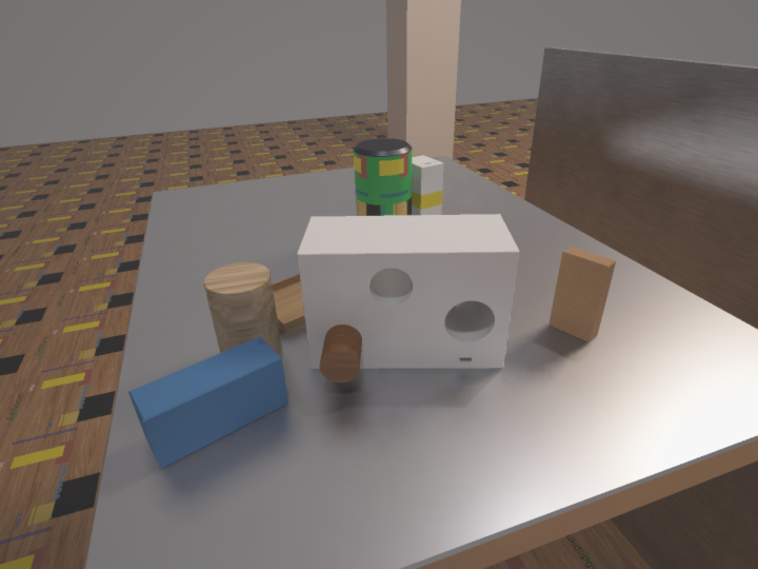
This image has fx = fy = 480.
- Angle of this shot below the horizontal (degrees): 30 degrees
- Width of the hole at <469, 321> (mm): 38 millimeters
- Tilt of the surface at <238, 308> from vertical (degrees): 0 degrees
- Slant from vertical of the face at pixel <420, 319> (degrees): 0 degrees
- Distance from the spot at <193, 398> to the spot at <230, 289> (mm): 83 millimeters
